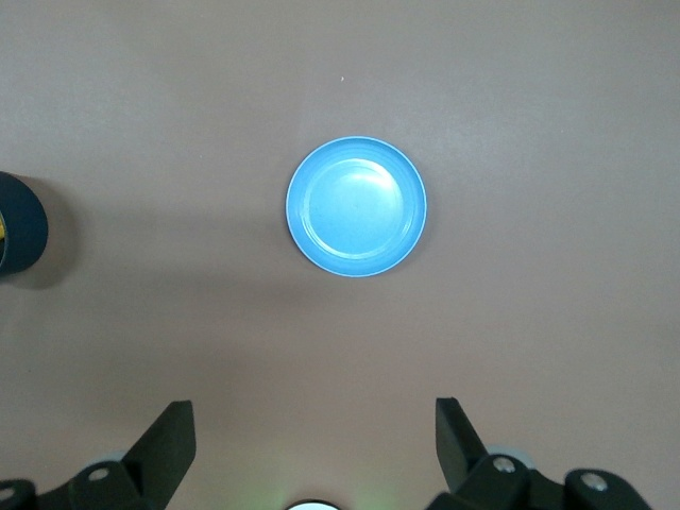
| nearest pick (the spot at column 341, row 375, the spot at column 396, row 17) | spot at column 396, row 17 |
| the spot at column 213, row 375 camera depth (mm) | 665 |
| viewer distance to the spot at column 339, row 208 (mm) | 598 |
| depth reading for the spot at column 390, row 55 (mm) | 558 |
